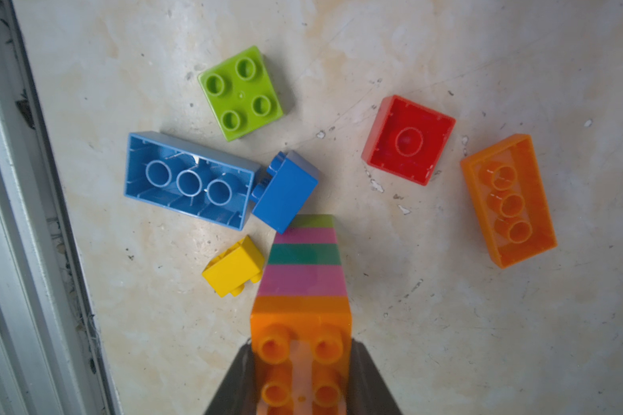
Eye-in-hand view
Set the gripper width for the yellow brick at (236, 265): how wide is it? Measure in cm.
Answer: 2.1 cm
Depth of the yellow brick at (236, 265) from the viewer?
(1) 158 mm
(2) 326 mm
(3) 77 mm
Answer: 1
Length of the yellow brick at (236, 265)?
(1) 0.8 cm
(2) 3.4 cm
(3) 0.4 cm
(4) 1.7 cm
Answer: 2
